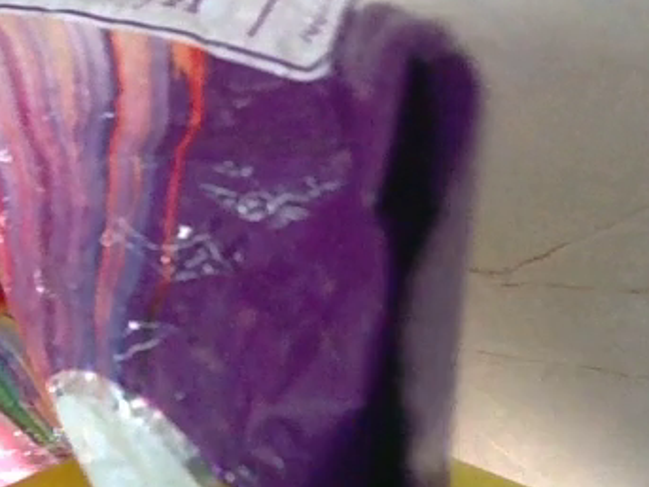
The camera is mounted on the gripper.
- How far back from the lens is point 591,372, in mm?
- Maybe 95 mm.
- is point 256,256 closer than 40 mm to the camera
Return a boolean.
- False
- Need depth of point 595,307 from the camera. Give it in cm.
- I'd say 8.9 cm.
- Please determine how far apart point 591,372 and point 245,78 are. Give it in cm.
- Straight line: 5.7 cm.
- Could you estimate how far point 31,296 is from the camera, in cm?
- 6.4 cm.
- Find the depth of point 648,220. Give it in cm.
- Maybe 7.9 cm.
